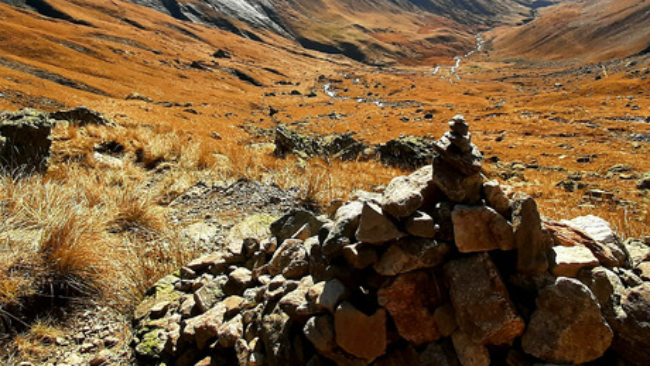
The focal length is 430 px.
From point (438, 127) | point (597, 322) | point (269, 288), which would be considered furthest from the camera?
point (438, 127)

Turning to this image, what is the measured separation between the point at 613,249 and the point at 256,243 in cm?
394

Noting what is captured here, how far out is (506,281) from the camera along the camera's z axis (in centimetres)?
326

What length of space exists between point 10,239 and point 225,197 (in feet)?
15.1

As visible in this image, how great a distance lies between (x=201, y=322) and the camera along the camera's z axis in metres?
4.41

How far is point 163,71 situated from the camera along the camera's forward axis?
217 ft

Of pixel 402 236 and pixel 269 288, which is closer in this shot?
pixel 402 236

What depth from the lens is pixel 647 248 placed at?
16.2 ft

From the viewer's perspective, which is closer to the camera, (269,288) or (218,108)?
(269,288)

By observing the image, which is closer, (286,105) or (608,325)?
(608,325)

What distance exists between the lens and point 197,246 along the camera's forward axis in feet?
22.1

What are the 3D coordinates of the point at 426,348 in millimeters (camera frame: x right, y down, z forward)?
(729, 1184, 3315)

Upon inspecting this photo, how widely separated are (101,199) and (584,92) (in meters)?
85.6

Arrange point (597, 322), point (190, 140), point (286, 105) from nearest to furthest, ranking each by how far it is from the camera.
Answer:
point (597, 322), point (190, 140), point (286, 105)

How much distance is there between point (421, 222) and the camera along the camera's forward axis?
3.31 meters

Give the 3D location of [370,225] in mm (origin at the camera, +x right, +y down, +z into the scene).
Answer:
(357, 319, 3472)

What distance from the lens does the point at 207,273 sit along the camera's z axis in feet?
18.5

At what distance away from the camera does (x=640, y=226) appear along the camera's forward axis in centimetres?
786

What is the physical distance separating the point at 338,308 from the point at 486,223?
1.28 metres

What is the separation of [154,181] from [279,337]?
8434 mm

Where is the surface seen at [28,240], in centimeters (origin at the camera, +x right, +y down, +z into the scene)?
(-376, 71, 544)

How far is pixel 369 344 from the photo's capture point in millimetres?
3350

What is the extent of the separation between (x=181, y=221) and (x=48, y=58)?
5214 cm
